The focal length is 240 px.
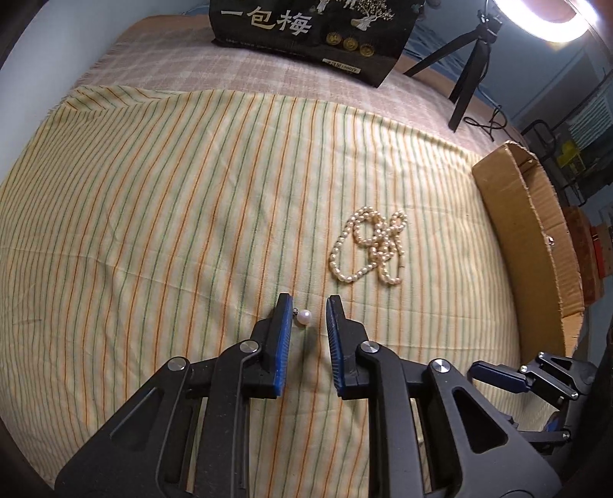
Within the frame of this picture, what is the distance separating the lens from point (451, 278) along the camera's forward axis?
0.164 meters

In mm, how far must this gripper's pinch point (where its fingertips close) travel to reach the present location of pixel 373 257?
54

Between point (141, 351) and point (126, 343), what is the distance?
11 millimetres

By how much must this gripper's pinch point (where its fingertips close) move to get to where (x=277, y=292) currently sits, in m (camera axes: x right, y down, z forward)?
(-0.016, -0.006, 0.000)

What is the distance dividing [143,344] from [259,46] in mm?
314

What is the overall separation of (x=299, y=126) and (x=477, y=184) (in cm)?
20.9

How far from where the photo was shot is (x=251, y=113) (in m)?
0.169

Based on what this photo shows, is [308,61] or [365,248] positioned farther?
[308,61]

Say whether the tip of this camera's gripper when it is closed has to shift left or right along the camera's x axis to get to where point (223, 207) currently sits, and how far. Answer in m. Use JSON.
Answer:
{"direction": "left", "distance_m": 0.051}

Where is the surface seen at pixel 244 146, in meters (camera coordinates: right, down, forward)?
(-0.045, -0.069, 0.157)

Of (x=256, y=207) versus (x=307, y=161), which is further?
(x=307, y=161)

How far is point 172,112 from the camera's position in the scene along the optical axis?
15.0 centimetres

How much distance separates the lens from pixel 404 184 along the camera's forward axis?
18.4 cm

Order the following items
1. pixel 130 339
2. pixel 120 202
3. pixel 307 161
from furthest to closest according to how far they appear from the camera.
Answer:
pixel 307 161 > pixel 120 202 > pixel 130 339

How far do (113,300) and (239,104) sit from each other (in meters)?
0.173

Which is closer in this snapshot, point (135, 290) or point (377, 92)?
point (135, 290)

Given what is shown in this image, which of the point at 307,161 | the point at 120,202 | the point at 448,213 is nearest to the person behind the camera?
the point at 120,202

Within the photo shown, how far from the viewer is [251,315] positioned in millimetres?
122

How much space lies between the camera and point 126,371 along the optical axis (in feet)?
0.295

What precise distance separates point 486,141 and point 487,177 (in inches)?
6.79

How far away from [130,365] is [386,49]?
0.357 metres

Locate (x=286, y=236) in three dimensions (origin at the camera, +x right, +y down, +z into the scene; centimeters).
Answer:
(-1.2, -0.3, 14.3)

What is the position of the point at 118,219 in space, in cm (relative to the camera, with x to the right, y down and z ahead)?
(-12.1, -1.4, 11.6)

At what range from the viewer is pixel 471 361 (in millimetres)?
144

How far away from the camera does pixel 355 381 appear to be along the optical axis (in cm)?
6.5

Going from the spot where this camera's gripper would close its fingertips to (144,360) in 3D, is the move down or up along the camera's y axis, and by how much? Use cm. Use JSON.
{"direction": "down", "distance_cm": 3.2}

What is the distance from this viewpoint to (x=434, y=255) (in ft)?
0.549
